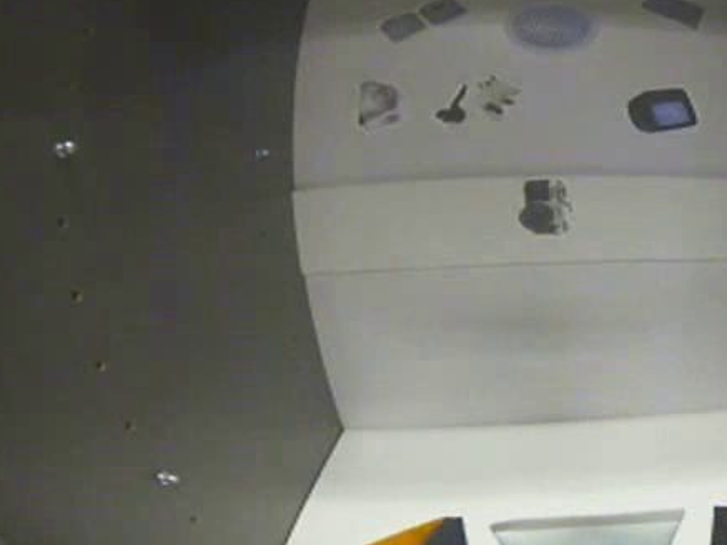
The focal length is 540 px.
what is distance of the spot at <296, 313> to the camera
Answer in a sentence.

The distance between the lens and the spot at <296, 313> is 392mm.

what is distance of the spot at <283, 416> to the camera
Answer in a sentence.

The distance between the lens and the spot at <283, 416> is 346mm.

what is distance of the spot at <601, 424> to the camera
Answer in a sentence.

The distance between the lens and the spot at <601, 424> is 390mm.

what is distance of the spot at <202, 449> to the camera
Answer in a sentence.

The distance between the lens and the spot at <202, 449> is 250mm.

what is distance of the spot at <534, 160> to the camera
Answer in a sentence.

The distance between the lens and the spot at <534, 160> is 369mm.

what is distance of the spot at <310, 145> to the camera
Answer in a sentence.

The distance between the lens and the spot at <310, 145> is 397mm.

